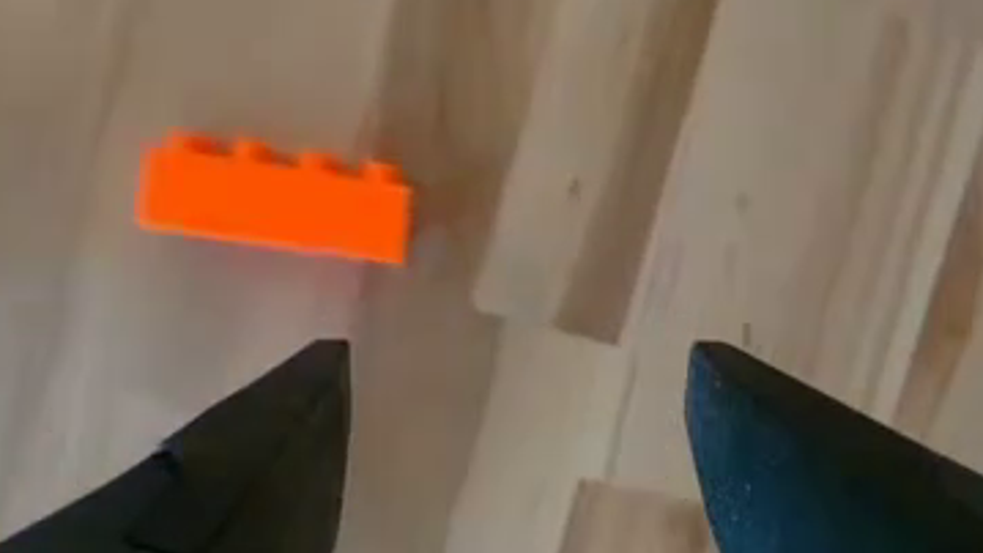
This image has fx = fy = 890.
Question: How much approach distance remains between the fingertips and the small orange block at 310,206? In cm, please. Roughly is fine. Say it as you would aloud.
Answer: Eleven centimetres.

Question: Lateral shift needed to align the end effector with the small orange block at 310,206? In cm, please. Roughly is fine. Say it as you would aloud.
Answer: Left by four centimetres.

